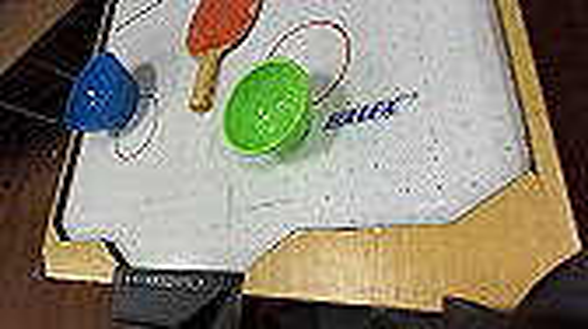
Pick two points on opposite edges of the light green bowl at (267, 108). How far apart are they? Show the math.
Actual size ≈ 10.4 cm
Opposite edges: (267, 61), (267, 152)
Apparent size = 152 - 61 = 91 px
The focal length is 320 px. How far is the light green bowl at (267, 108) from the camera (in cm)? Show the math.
Distance = focal length * actual size / apparent size = 320 * 10.4 / 91 = 36.6 cm
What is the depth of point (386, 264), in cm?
25.0
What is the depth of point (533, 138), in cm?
22.6
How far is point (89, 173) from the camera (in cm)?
62.1
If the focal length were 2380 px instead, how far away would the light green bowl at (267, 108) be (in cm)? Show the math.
Distance = focal length * actual size / apparent size = 2380 * 10.4 / 91 = 272.0 cm
